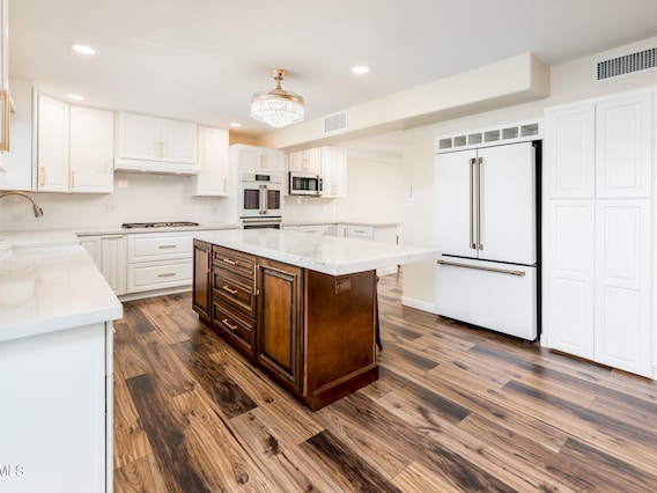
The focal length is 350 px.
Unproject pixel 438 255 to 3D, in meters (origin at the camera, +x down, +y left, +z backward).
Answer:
(0.06, -0.71, -2.28)

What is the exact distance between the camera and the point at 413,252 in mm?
2146

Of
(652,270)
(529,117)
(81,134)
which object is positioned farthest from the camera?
(81,134)

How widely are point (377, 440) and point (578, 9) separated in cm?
283

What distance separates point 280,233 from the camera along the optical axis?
138 inches

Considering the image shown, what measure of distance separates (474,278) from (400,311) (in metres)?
0.94

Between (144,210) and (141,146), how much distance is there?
0.92 m

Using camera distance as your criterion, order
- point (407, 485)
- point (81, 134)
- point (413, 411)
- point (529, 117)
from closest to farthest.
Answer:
point (407, 485), point (413, 411), point (529, 117), point (81, 134)

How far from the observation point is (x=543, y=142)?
3.09 metres

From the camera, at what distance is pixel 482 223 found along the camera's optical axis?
3421mm

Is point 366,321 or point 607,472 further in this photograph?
point 366,321

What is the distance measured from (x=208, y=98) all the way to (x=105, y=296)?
3.33 meters

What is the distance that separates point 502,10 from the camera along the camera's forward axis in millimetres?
2226

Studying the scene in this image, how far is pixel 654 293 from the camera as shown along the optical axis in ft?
8.51

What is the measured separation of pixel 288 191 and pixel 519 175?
146 inches

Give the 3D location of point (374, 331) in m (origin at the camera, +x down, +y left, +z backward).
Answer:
(0.59, -0.31, -2.42)

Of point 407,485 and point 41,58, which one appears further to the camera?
point 41,58

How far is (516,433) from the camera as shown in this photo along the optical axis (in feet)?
6.30

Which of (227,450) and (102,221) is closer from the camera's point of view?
(227,450)

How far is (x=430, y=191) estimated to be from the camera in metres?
4.01

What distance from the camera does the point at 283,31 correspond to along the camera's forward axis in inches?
96.2

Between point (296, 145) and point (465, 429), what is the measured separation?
4.20m

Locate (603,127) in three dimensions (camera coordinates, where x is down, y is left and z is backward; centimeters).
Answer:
(-90, -208, -275)
